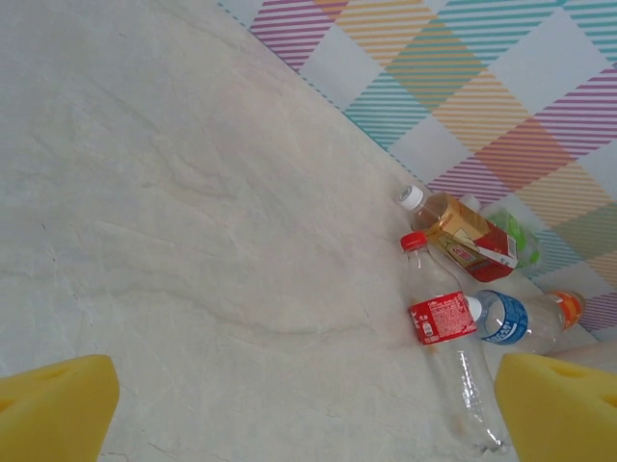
The lateral shift required before the jaws line up with the bottle at pixel (444, 324) is 151 millimeters to the right.
From the lens, the bottle at pixel (444, 324) is about 401 millimeters away.
